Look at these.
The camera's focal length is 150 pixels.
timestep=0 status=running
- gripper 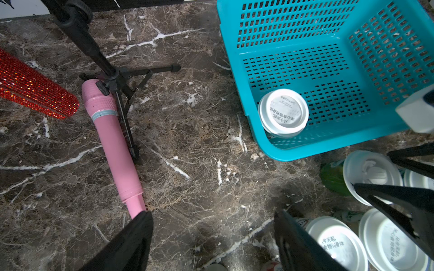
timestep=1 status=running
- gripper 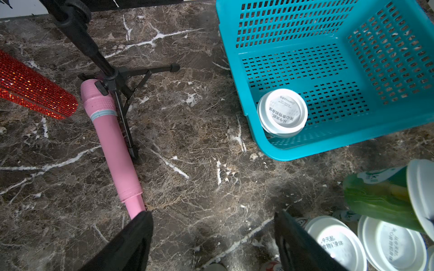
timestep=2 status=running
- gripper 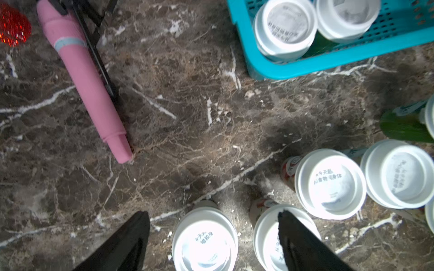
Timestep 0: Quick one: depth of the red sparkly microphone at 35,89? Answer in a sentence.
The red sparkly microphone at 35,89 sits about 16.8 cm away.
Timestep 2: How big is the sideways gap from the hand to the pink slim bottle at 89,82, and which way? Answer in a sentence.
My estimate is 17.2 cm to the left.
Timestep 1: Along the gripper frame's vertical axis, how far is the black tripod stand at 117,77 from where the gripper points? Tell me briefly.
5.3 cm up relative to the gripper axis.
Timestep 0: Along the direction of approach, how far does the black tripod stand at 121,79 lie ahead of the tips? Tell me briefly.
Estimated 17.6 cm.
